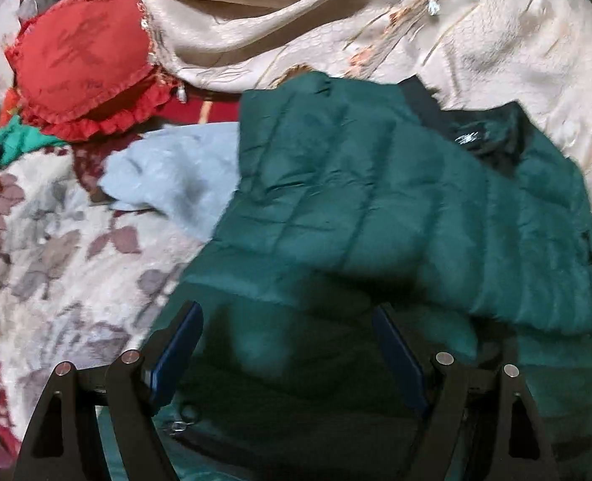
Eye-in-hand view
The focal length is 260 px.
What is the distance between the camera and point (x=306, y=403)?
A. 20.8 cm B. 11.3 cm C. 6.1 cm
B
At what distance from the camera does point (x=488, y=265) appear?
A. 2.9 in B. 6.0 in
B
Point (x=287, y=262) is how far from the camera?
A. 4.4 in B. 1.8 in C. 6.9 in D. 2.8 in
C
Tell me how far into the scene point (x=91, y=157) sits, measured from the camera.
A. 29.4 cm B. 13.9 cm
A
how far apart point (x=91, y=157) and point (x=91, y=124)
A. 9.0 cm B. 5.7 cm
B
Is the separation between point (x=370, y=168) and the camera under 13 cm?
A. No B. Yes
A
